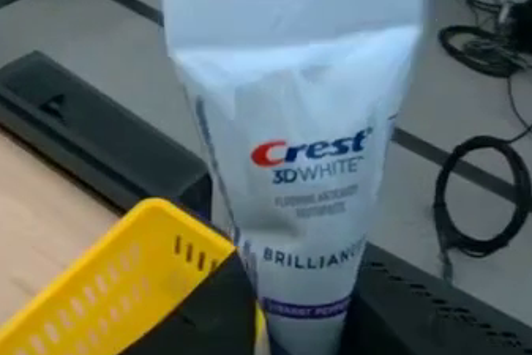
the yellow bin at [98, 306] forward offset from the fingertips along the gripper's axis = 9.0 cm
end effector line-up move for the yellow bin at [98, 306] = left by 7.0 cm, down by 7.3 cm
